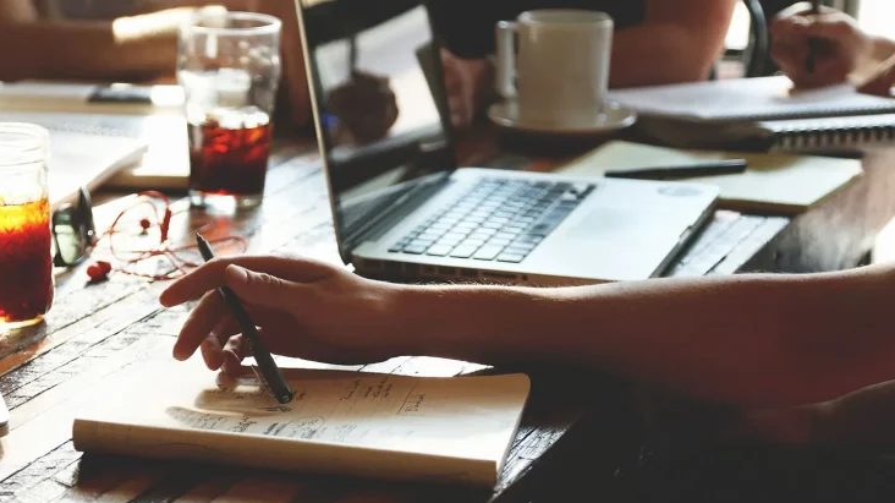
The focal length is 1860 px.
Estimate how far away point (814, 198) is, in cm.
136.1
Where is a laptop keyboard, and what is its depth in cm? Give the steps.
Location: (494, 220)
Edge pixels: (391, 251), (589, 191)
Span in the image = sqrt((589 - 391)^2 + (251 - 191)^2) = 207 px
Real span ≈ 14.4 cm
Distance = focal length * real span / span in the image = 1860 * 14.4 / 207 = 129.4 cm
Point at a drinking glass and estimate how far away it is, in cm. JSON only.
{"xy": [4, 223], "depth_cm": 111.7}
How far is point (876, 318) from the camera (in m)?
1.13
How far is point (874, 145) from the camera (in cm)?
151.0
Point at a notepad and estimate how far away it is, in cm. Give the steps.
Location: (314, 421)
Edge pixels: (77, 417), (517, 425)
Span in the image = sqrt((517 - 77)^2 + (425 - 417)^2) = 440 px
Real span ≈ 22.9 cm
Distance = focal length * real span / span in the image = 1860 * 22.9 / 440 = 96.8 cm
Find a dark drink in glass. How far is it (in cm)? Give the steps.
Location: (228, 103)
Edge pixels: (225, 208), (230, 12)
Span in the image = sqrt((230 - 225)^2 + (208 - 12)^2) = 196 px
Real span ≈ 14.6 cm
Distance = focal length * real span / span in the image = 1860 * 14.6 / 196 = 138.6 cm
